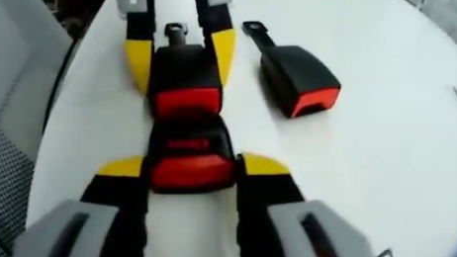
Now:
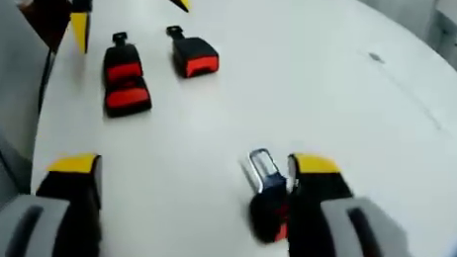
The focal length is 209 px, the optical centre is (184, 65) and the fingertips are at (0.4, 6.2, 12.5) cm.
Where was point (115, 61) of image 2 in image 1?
[175, 80]
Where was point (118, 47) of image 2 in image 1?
[173, 47]
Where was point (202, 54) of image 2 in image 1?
[320, 86]
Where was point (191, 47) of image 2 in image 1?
[301, 71]
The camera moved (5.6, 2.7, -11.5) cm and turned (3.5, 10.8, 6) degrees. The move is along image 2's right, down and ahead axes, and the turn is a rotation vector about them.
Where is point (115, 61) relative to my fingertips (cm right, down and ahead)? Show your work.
Match in image 1: (175, 80)
Lens distortion: small
With the camera's turn undone = (175, 80) rotated by (-3.5, -10.8, -6) degrees = (137, 96)
Disparity in y = 96 - 61 = 35 px
Pixels from centre = 96 - 65 = 31 px
Depth = (focal length × move down - pixels from centre × move ahead) / disparity = (209 × 2.7 - 31 × (-11.5)) / 35 = (564.3 - (-356.5)) / 35 = 920.8 / 35 = 26.3 cm
Right of the camera ≈ -9.1 cm
Down from the camera ≈ -0.4 cm
From the fingertips = (right, down, depth) - fingertips = (-9.1, -0.4, 26.3) - (0.4, 6.2, 12.5) = (-9.5, -6.6, 13.8) cm
Would the fingertips close on that exact spot? no
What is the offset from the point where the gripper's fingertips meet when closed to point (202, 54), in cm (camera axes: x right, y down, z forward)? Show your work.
Match in image 1: (320, 86)
Lens distortion: too large to triangulate
Depth ≈ 26.7 cm
Right of the camera = (x - centre x) × depth / focal length = (202 - 184) × 26.7 / 209 = 2.3 cm
Down from the camera = (y - centre y) × depth / focal length = (54 - 65) × 26.7 / 209 = -1.4 cm
From the fingertips = (right, down, depth) - fingertips = (2.3, -1.4, 26.7) - (0.4, 6.2, 12.5) = (1.9, -7.6, 14.2) cm
Would the fingertips close on that exact spot? no
